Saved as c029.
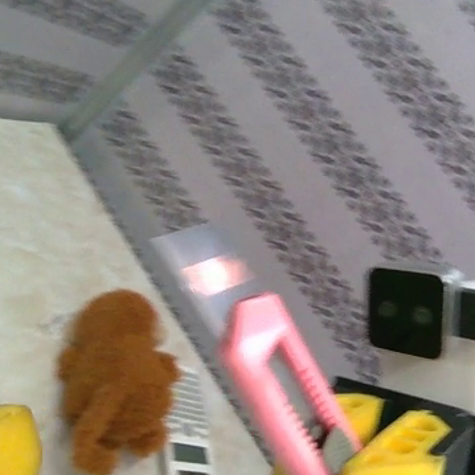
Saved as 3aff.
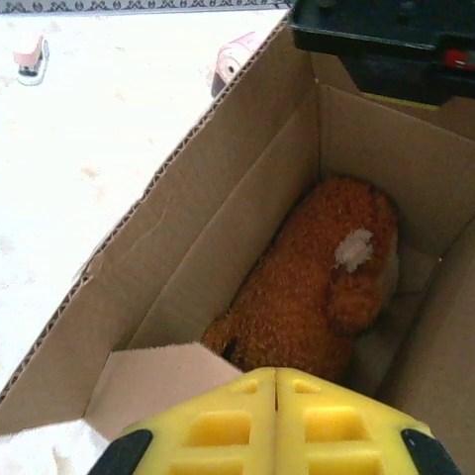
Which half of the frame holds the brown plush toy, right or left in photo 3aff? right
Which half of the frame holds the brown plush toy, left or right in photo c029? left
